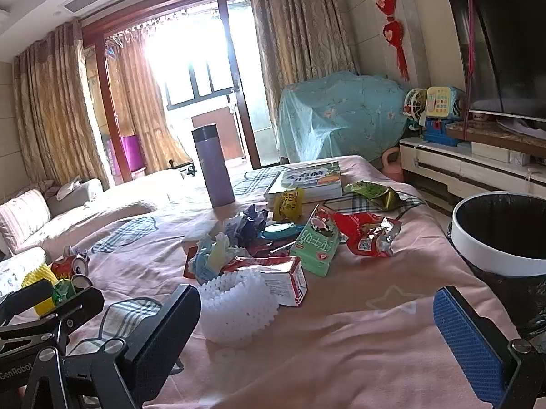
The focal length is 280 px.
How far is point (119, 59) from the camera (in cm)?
266.5
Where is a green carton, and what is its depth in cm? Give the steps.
Location: (318, 241)
Edges: (301, 232), (336, 248)
Size in the image = sqrt((336 - 301)**2 + (248 - 232)**2) = 38 px
Real size ~ 4.7 cm
Distance = focal length * real size / size in the image = 280 * 4.7 / 38 = 34.6 cm
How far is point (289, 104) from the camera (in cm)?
222.6
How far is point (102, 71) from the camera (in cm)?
186.2
